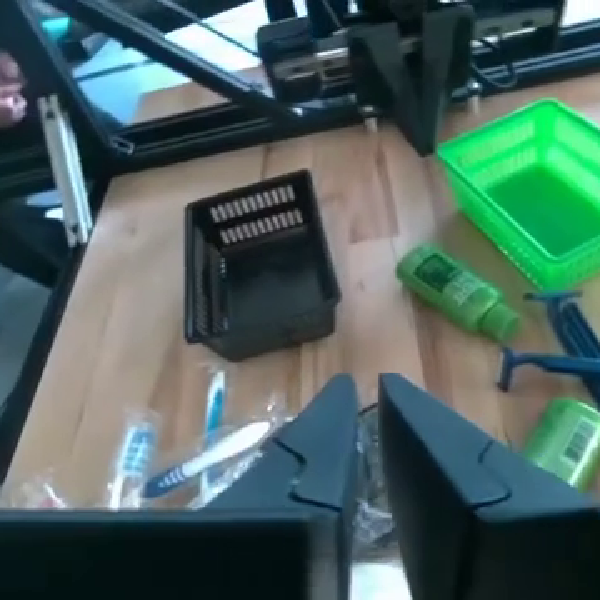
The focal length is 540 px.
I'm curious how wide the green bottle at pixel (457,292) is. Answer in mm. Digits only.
36

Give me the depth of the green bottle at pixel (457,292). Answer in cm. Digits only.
37.9

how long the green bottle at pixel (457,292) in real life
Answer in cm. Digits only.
9.6

